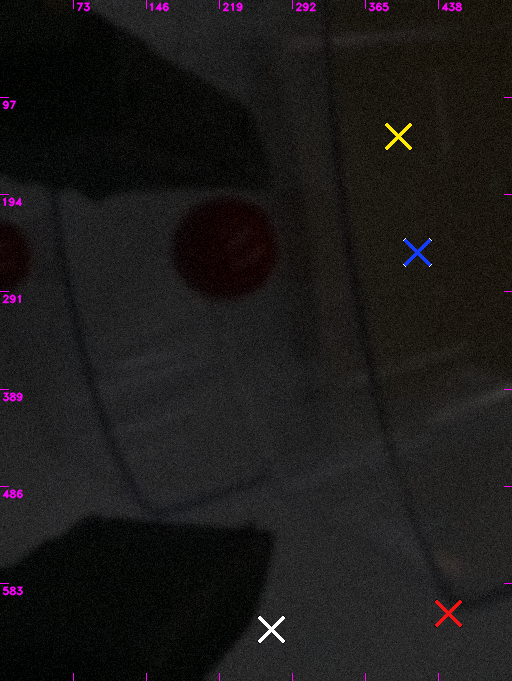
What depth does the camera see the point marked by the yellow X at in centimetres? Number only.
30.1
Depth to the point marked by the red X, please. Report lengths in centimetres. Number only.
36.5
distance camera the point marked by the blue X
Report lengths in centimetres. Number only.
31.0
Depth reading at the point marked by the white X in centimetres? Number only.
29.2
